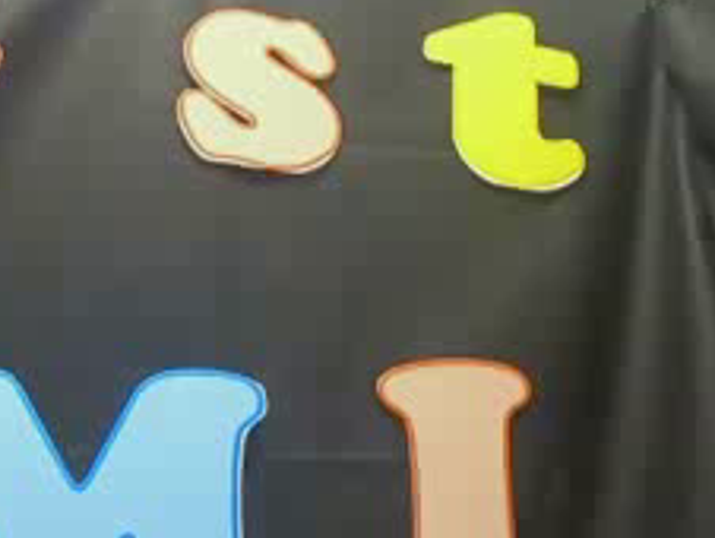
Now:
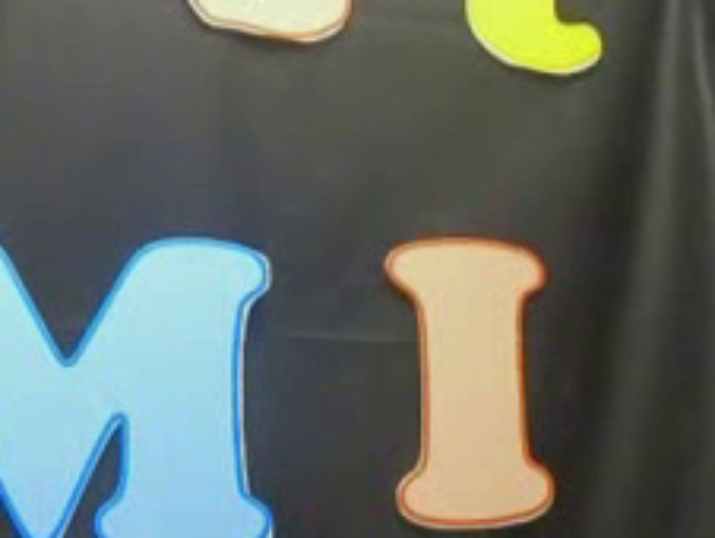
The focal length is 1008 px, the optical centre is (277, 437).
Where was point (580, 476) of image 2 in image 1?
out of view
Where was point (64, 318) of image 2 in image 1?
[76, 445]
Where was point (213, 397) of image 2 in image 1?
[215, 517]
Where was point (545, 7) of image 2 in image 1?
[528, 124]
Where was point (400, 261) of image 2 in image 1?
[391, 383]
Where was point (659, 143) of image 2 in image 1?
[643, 252]
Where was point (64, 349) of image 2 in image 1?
[76, 474]
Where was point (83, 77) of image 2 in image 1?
[89, 212]
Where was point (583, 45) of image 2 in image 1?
[566, 161]
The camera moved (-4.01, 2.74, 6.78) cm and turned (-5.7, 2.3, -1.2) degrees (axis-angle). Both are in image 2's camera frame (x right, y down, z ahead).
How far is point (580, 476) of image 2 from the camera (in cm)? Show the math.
Match in image 1: out of view, so can't triangulate
Depth by eye ≈ 101.6 cm
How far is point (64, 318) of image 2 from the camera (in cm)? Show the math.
Match in image 1: (76, 445)
Lens distortion: too large to triangulate
Depth by eye ≈ 89.6 cm
